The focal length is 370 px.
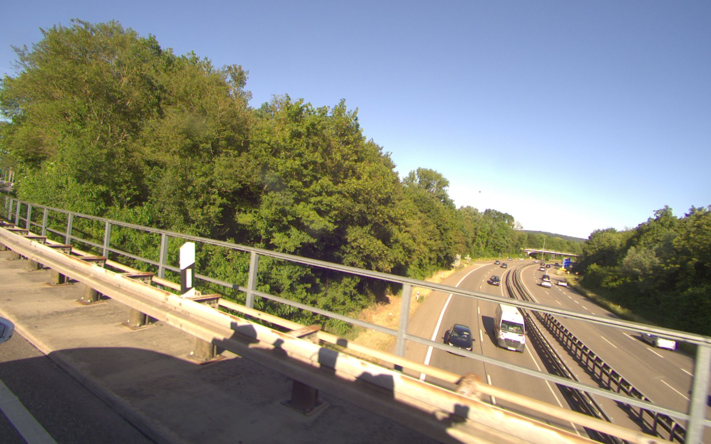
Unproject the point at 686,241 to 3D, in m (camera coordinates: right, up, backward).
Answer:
(44.94, -1.26, -49.87)

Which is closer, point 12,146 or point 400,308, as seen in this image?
point 12,146

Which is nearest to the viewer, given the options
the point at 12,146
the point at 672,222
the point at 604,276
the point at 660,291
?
the point at 12,146

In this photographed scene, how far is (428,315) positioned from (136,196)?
26.9 metres

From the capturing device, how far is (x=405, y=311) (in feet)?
121

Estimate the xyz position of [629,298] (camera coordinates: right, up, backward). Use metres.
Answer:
(45.81, -10.70, -61.54)

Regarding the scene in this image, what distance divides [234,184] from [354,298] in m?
16.6

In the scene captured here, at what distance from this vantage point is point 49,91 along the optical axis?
15.9m

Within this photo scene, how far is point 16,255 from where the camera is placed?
24.2 feet

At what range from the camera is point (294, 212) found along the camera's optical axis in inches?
741

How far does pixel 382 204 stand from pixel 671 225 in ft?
217

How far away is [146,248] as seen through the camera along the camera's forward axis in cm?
1486

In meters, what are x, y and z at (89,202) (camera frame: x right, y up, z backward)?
(-10.99, 1.17, -15.01)

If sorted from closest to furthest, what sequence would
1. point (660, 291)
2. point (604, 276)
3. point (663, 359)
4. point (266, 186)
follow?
1. point (266, 186)
2. point (663, 359)
3. point (660, 291)
4. point (604, 276)

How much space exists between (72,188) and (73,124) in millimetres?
2705

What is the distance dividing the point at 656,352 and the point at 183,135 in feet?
138

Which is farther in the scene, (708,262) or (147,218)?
(708,262)

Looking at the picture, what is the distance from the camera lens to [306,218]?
18.2m

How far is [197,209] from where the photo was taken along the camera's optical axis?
49.8 feet

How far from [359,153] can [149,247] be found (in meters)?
16.1

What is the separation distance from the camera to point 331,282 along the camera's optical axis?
29043 mm

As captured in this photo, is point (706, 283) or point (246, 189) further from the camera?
point (706, 283)

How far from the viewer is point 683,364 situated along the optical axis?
31.0 meters
